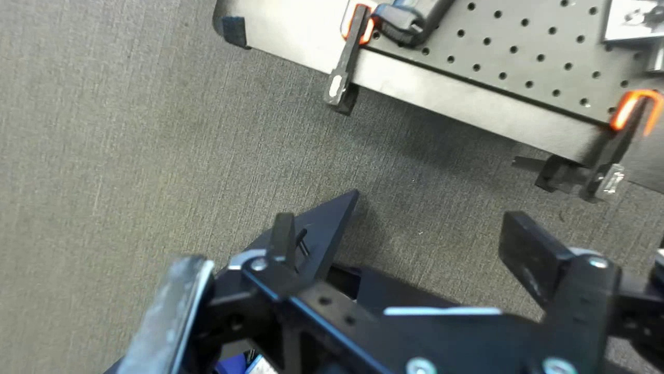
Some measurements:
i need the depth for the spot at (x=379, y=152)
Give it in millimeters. 1166 mm.
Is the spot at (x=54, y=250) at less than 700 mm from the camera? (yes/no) No.
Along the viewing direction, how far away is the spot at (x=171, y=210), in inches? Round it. 53 in.
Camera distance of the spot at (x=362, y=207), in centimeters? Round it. 120 cm.
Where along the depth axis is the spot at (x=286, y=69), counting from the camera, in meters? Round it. 1.19 m.
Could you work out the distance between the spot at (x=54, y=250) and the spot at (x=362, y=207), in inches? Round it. 48 in.
